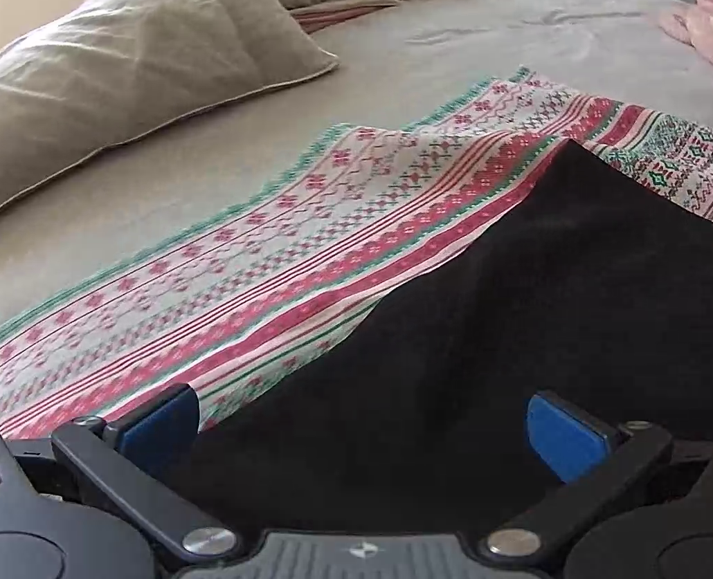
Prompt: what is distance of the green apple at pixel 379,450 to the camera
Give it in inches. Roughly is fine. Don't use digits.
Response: Not in frame.

Prompt: From the camera, how far is the bed at pixel 448,14? Give it in inches. Roughly is fine. Don't use digits.
Response: Twenty-seven inches.

